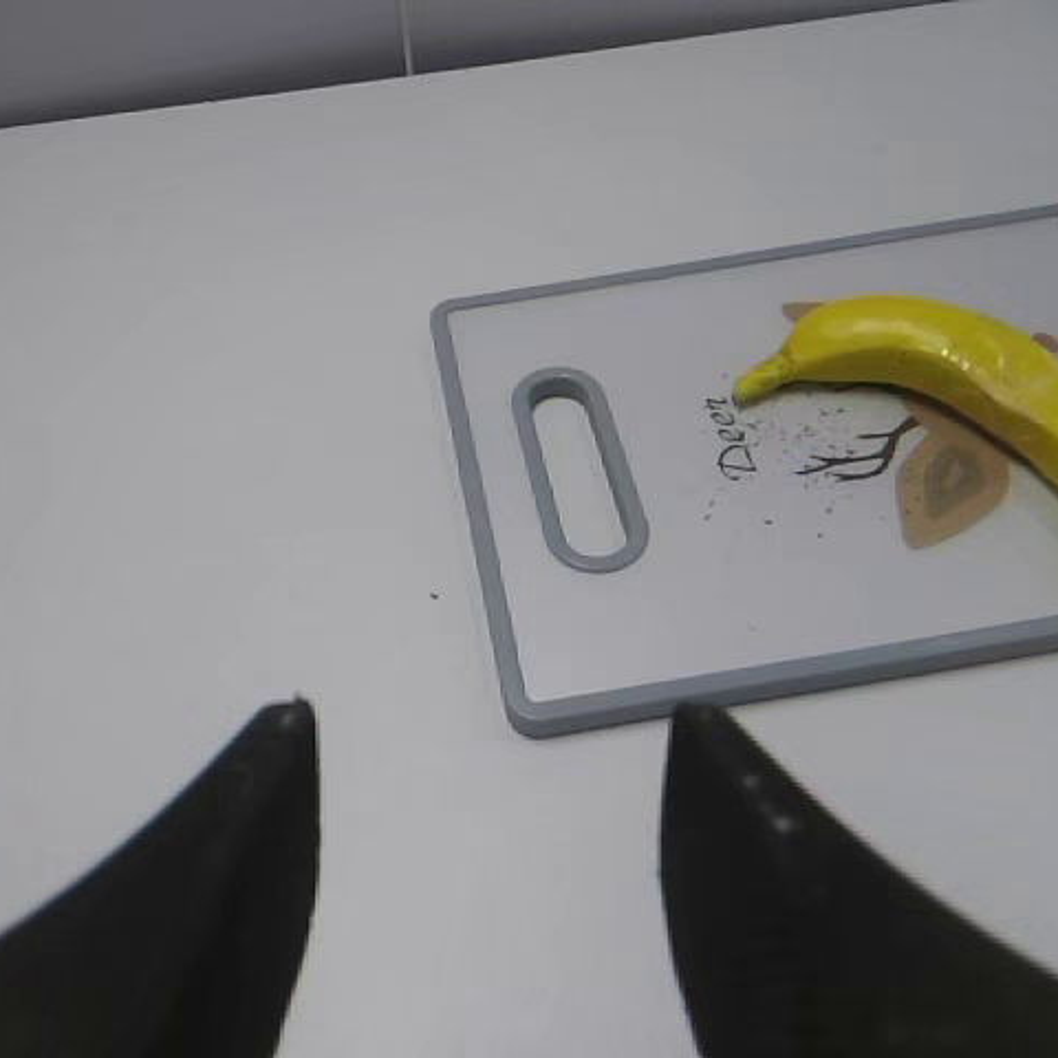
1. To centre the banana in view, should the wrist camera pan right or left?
Right.
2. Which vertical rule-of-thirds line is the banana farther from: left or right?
Left.
